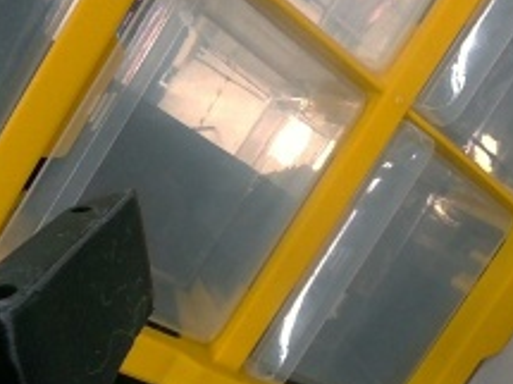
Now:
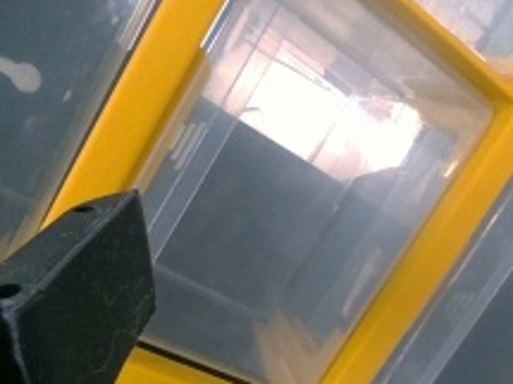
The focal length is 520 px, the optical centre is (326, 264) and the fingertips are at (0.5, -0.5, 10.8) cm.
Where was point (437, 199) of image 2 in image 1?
[320, 172]
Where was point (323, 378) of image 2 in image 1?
[226, 324]
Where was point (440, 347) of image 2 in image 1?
[325, 299]
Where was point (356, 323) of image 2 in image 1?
[253, 278]
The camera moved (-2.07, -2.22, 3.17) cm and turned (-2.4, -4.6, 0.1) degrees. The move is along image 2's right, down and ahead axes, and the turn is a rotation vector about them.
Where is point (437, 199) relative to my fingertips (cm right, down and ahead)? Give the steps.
Match in image 1: (320, 172)
Lens distortion: small
Corrected for the turn = (320, 172) rotated by (2.4, 4.6, -0.1) degrees = (362, 149)
Shift in x = 362 - 437 = -75 px
Pixels from centre = 362 - 326 = 36 px
Depth = (focal length * move right - pixels from centre * move ahead) / shift = (520 * (-2.07) - 36 * 3.17) / (-75) = (-1076.4 - 114.12) / (-75) = -1190.52 / (-75) = 15.9 cm
Right of the camera = (x - centre x) * depth / focal length = (437 - 326) * 15.9 / 520 = 3.4 cm
Down from the camera = (y - centre y) * depth / focal length = (199 - 264) * 15.9 / 520 = -2.0 cm
Offset = (right, down, depth) - fingertips = (3.4, -2.0, 15.9) - (0.5, -0.5, 10.8) = (2.9, -1.5, 5.1) cm
Would the fingertips close on that exact spot? no
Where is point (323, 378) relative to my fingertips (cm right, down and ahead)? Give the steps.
Match in image 1: (226, 324)
Lens distortion: small
Corrected for the turn = (226, 324) rotated by (2.4, 4.6, -0.1) degrees = (269, 302)
Shift in y = 302 - 378 = -76 px
Pixels from centre = 302 - 264 = 38 px
Depth = (focal length * move down - pixels from centre * move ahead) / shift = (520 * (-2.22) - 38 * 3.17) / (-76) = (-1154.4 - 120.46) / (-76) = -1274.86 / (-76) = 16.8 cm
Right of the camera = (x - centre x) * depth / focal length = (323 - 326) * 16.8 / 520 = -0.1 cm
Down from the camera = (y - centre y) * depth / focal length = (378 - 264) * 16.8 / 520 = 3.7 cm
Offset = (right, down, depth) - fingertips = (-0.1, 3.7, 16.8) - (0.5, -0.5, 10.8) = (-0.6, 4.2, 6.0) cm
Would the fingertips close on that exact spot? no
